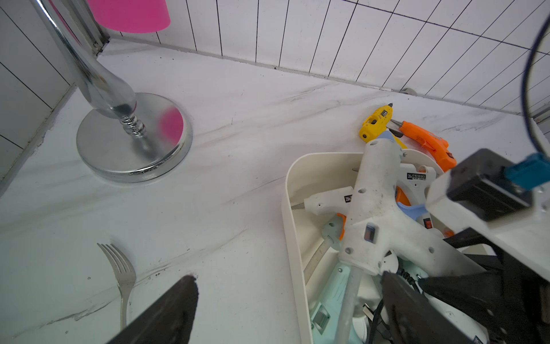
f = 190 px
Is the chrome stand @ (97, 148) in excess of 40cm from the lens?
No.
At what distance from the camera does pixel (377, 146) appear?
Approximately 21.0cm.
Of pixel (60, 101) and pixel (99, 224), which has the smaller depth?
Pixel (99, 224).
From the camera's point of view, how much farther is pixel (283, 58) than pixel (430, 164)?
Approximately 14.2cm.
